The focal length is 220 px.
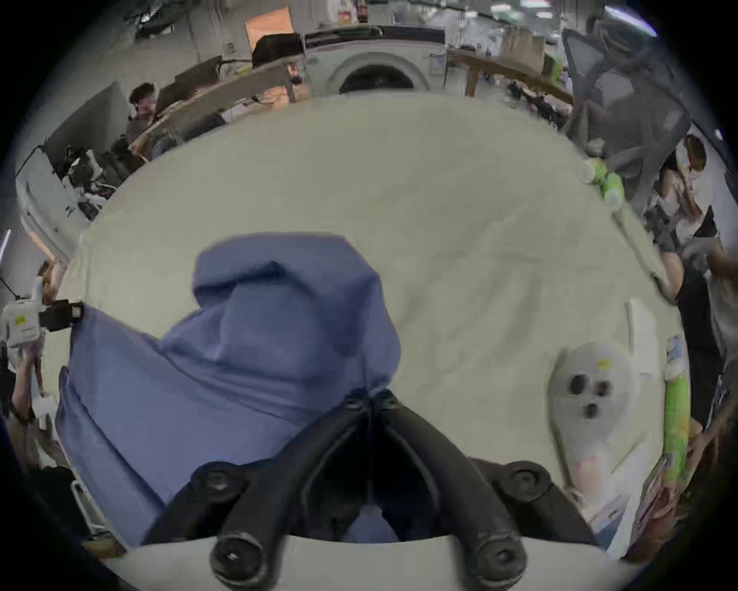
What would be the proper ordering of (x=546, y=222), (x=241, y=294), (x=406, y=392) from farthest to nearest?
1. (x=546, y=222)
2. (x=241, y=294)
3. (x=406, y=392)

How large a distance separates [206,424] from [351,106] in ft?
1.998

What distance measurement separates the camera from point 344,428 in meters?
0.077

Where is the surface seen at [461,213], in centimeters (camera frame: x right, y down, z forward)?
(8.4, -7.5, 17.9)

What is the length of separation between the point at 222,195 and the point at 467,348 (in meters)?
0.321

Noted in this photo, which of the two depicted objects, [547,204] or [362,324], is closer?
[362,324]

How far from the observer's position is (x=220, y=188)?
0.239 metres

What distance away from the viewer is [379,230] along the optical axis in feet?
0.566

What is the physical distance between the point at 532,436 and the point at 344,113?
0.560m

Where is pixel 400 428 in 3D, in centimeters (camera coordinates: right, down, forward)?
(1.2, 5.0, 7.3)

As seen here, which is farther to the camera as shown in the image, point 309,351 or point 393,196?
point 393,196

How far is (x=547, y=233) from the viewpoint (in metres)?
0.166

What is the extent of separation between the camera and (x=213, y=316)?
13.5cm

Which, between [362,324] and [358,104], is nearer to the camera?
[362,324]

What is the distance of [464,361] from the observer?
12.2cm

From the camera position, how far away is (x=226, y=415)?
0.115 metres

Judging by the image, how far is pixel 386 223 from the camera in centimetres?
17.6

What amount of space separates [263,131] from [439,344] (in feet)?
1.707

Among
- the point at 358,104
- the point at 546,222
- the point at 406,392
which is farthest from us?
the point at 358,104

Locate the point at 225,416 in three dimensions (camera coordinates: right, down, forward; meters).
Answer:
(-0.099, 0.083, 0.114)

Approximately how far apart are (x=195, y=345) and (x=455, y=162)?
1.059ft

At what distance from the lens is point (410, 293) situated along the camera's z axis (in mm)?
145

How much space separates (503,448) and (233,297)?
0.682 ft
